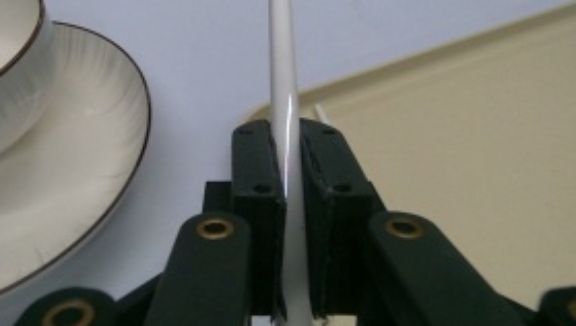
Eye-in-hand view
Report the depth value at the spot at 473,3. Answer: ~329 millimeters
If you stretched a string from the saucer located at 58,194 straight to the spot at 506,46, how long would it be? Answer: ~284 millimeters
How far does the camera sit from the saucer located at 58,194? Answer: ~217 millimeters
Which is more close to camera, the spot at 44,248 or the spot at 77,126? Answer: the spot at 44,248
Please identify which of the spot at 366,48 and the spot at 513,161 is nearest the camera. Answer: the spot at 513,161
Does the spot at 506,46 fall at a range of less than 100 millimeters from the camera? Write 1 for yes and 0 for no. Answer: 0
